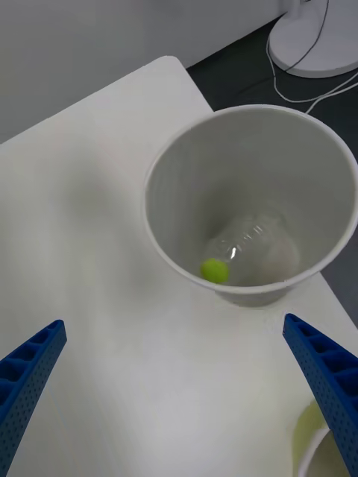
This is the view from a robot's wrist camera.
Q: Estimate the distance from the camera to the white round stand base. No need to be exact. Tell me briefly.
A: 1541 mm.
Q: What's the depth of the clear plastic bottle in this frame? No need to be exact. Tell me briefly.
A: Close to 487 mm.
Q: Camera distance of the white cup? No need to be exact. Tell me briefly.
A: Around 391 mm.
